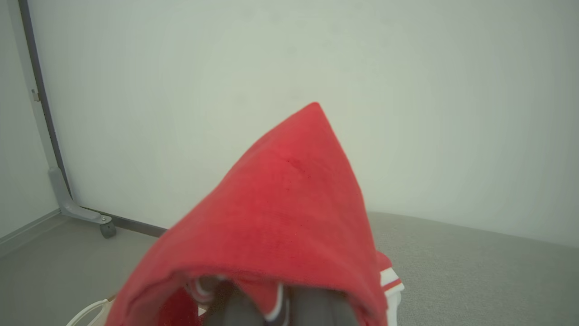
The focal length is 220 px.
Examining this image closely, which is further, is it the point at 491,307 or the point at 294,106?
the point at 294,106

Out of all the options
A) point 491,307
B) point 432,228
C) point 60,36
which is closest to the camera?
point 491,307

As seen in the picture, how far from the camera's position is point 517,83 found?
419 mm

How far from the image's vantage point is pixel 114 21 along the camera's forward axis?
549mm

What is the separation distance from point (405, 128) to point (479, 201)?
26.2 cm

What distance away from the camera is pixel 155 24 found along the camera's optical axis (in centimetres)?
53.6

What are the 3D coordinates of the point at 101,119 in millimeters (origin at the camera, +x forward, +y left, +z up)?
(678, 604, 196)

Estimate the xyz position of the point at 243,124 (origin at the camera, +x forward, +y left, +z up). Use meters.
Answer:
(0.588, 0.126, 0.151)

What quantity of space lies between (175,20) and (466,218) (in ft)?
2.875

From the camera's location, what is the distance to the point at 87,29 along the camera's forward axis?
22.45 inches

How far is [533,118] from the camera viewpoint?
0.433 metres

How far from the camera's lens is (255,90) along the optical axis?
547 mm

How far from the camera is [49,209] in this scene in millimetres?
767

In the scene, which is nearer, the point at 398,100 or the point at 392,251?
the point at 392,251

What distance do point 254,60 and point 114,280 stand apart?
2.459 feet

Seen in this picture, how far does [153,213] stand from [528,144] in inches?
42.84

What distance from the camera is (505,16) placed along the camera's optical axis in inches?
15.15

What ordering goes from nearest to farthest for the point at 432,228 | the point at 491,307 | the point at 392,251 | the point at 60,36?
the point at 491,307
the point at 392,251
the point at 432,228
the point at 60,36

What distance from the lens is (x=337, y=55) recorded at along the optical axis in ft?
1.572

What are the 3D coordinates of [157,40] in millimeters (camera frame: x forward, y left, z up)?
(551, 344, 363)

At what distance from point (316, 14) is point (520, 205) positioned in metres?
0.646

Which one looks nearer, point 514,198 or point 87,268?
point 514,198

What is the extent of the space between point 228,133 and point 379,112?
0.389 metres
